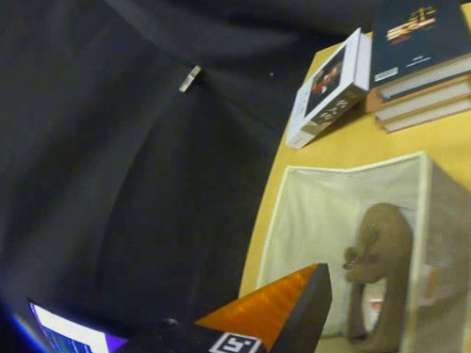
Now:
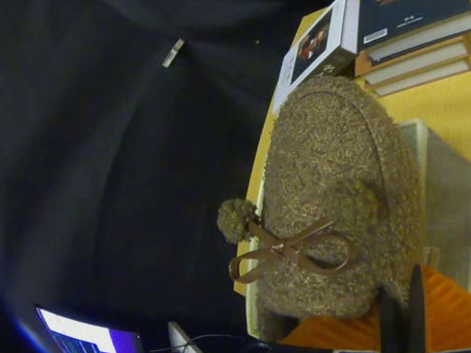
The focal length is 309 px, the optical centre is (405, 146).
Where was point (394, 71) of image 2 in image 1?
[403, 108]
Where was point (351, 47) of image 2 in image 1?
[363, 84]
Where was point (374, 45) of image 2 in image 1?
[385, 83]
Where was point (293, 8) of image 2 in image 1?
[306, 42]
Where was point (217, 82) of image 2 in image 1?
[231, 110]
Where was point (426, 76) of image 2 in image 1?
[432, 112]
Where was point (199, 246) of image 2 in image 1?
[205, 267]
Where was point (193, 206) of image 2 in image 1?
[202, 229]
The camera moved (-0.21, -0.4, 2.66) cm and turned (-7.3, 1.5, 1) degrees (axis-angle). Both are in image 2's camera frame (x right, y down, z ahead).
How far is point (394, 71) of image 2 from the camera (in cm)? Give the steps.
Same point in image 1: (403, 108)
Lens distortion: too large to triangulate
Estimated depth ≈ 43.4 cm
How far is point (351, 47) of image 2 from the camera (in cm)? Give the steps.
Same point in image 1: (363, 84)
Lens distortion: too large to triangulate
Estimated depth ≈ 43.8 cm
